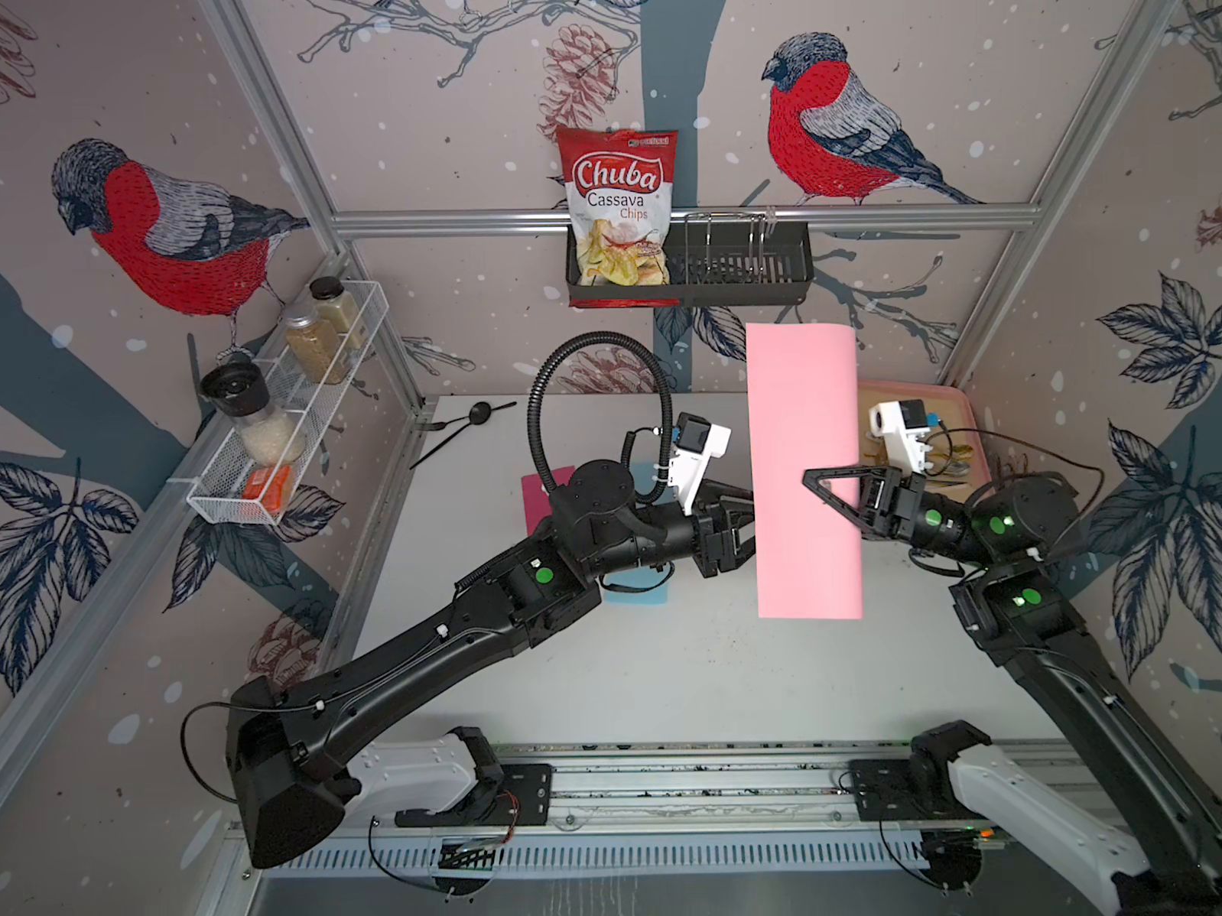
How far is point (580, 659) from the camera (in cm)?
86.7
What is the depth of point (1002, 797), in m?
0.570
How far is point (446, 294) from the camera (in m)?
1.097
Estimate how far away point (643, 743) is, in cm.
80.5
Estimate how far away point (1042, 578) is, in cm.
52.6
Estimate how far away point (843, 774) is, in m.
0.746
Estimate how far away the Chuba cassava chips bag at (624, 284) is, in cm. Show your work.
Physical size ≈ 15.0 cm
Edge pixels: (577, 284), (670, 285)
Size in pixels = sqrt((670 - 577)^2 + (285 - 284)^2) = 93 px
Focal length ≈ 560 px
Depth = focal length * physical size / size in pixels = 560 * 15.0 / 93 = 90.3 cm
